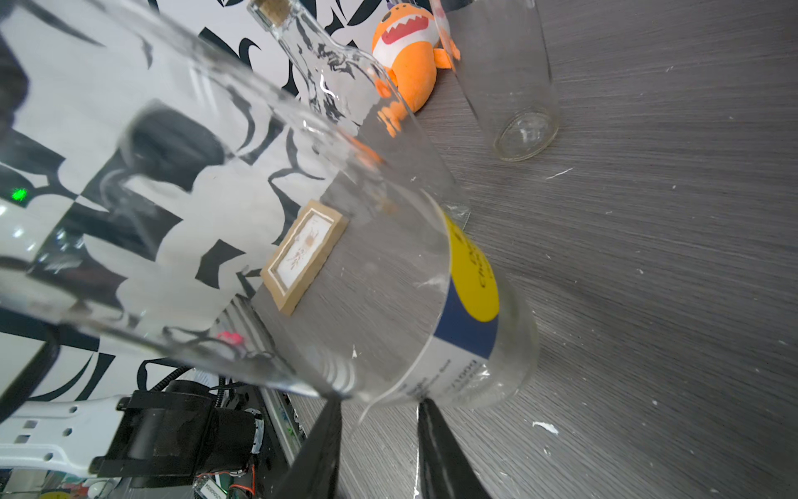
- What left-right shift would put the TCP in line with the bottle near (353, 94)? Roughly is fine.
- Estimate: 1 in to the left.
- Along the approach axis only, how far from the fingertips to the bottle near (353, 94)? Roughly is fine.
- 6 in from the fingertips.
